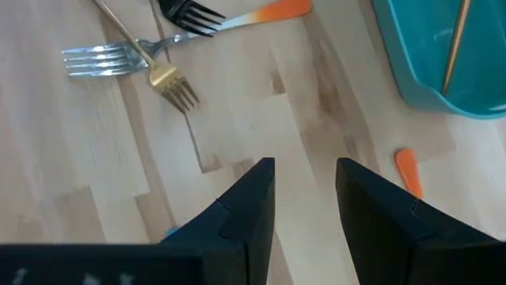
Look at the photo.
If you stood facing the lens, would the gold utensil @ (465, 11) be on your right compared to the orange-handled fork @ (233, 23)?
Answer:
no
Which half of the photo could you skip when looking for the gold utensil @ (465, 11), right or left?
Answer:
left
